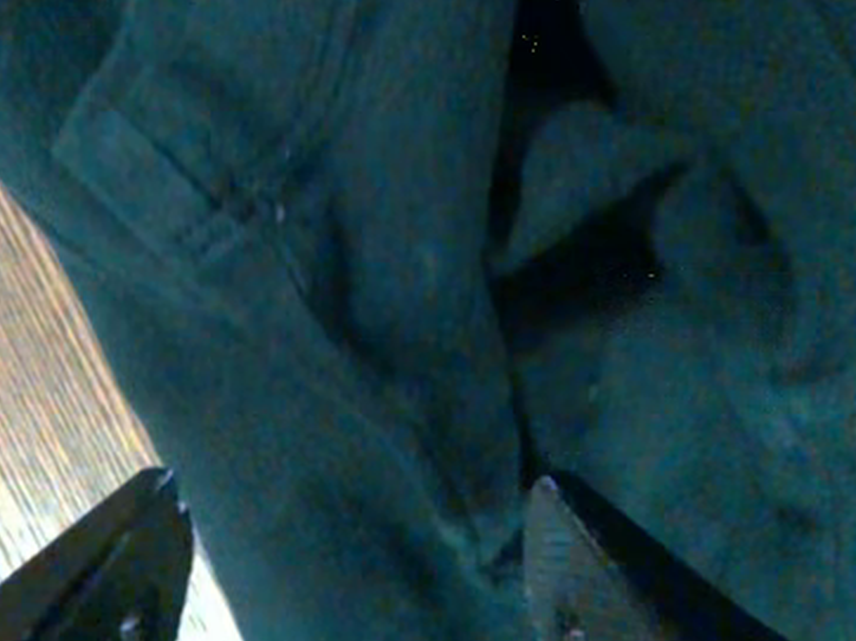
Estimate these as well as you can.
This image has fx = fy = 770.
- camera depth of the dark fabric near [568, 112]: 4 in
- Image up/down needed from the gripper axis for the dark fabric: up
